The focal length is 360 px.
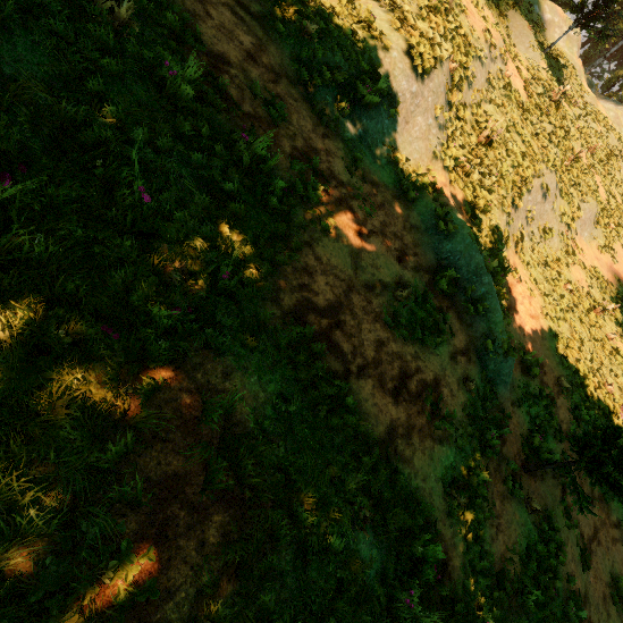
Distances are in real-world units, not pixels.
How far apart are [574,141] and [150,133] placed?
22852mm

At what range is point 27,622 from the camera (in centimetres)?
191

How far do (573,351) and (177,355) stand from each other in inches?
569

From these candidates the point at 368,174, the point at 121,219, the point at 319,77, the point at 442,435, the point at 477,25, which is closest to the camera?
the point at 121,219

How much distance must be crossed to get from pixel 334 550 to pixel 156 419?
7.24ft

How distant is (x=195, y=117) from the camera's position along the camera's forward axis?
483 cm

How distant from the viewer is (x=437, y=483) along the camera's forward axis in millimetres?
6044

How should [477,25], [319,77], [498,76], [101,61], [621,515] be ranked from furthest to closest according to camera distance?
1. [498,76]
2. [477,25]
3. [621,515]
4. [319,77]
5. [101,61]

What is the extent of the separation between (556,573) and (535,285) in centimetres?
943

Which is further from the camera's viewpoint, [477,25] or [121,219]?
[477,25]

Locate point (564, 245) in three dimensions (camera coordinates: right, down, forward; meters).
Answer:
(11.08, -2.84, 16.24)

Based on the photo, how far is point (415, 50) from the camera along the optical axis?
883 centimetres

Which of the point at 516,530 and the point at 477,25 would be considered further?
the point at 477,25

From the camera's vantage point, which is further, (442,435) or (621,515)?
(621,515)

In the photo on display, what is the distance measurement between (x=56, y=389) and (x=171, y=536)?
1303mm

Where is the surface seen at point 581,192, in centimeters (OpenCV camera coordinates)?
(1298, -568, 1796)

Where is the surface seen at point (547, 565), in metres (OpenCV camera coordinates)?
(5.07, 5.49, 7.61)

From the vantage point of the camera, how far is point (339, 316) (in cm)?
573

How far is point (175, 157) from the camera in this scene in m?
4.32

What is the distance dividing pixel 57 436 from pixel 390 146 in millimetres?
8844

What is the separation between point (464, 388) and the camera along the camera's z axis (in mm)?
8096

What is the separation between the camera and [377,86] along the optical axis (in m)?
8.03

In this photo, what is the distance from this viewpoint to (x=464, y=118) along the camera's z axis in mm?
12612
